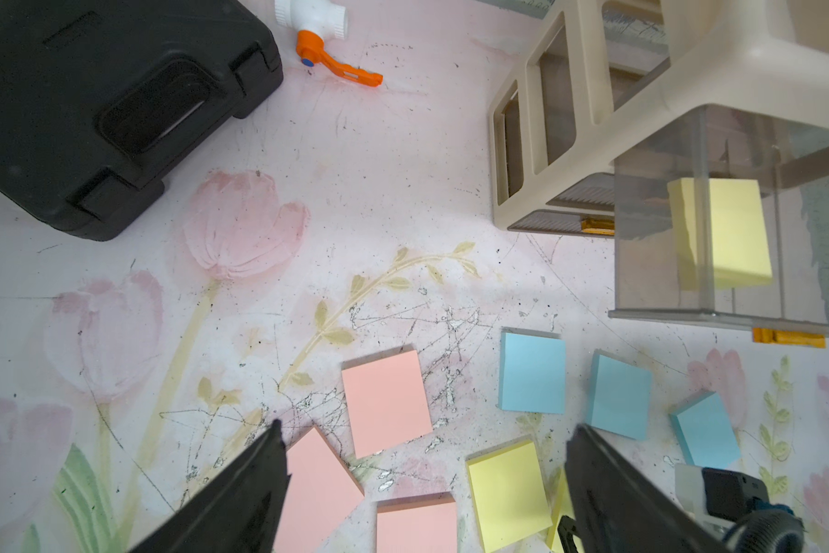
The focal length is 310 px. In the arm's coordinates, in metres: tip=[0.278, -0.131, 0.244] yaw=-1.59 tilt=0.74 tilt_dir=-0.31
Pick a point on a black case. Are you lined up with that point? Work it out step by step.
Black case: pixel (112, 106)
Going straight down, the gripper lands at: (371, 378)
Offset right in the image ≈ -0.214 m
Offset up in the image ≈ 0.203 m
Image right, in the arm's axes = (cos(yaw), sin(yaw)) = (cos(-1.59), sin(-1.59)) = (-0.019, -1.000)
Image up, in the arm's axes = (-sin(yaw), cos(yaw)) = (1.000, -0.019)
Move = offset right × image right + offset up × image up = -0.214 × (-0.019, -1.000) + 0.203 × (1.000, -0.019) = (0.207, 0.210) m
New position = tip + move = (0.278, -0.131) + (0.207, 0.210) = (0.485, 0.079) m
Distance to move = √(0.207² + 0.210²) = 0.295 m
Lined up (within 0.02 m)? 0.295 ≥ 0.02, so no
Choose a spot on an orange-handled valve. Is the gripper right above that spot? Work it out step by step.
Orange-handled valve: pixel (310, 44)
Going straight down, the gripper lands at: (371, 378)
Offset right in the image ≈ -0.077 m
Offset up in the image ≈ 0.323 m
Image right, in the arm's axes = (cos(yaw), sin(yaw)) = (cos(-1.59), sin(-1.59)) = (-0.019, -1.000)
Image up, in the arm's axes = (-sin(yaw), cos(yaw)) = (1.000, -0.019)
Move = offset right × image right + offset up × image up = -0.077 × (-0.019, -1.000) + 0.323 × (1.000, -0.019) = (0.324, 0.071) m
New position = tip + move = (0.278, -0.131) + (0.324, 0.071) = (0.602, -0.060) m
Distance to move = √(0.324² + 0.071²) = 0.332 m
Lined up (within 0.02 m)? 0.332 ≥ 0.02, so no
